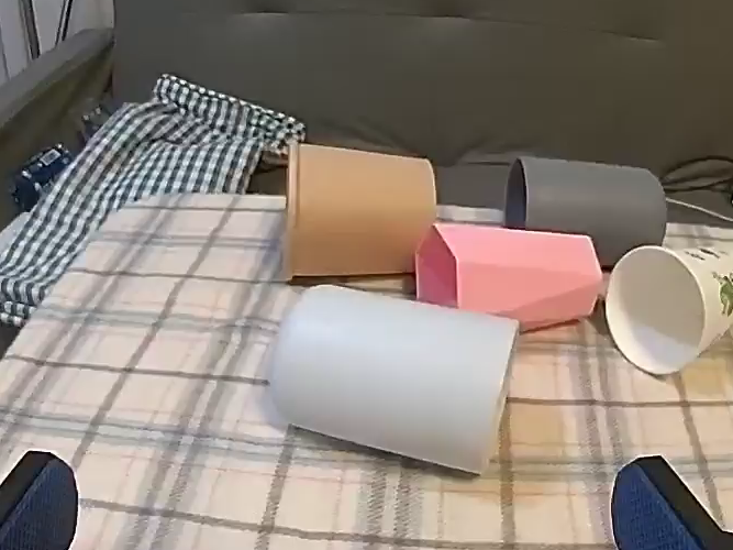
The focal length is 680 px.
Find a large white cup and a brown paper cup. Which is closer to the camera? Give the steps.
Large white cup: pixel (669, 298), depth ≈ 34.3 cm
Brown paper cup: pixel (357, 209), depth ≈ 39.1 cm
Comparison: 34.3 < 39.1
Closer to the camera: large white cup
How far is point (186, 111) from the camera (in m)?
1.071
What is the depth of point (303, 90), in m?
1.069
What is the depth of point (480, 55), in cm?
99.9
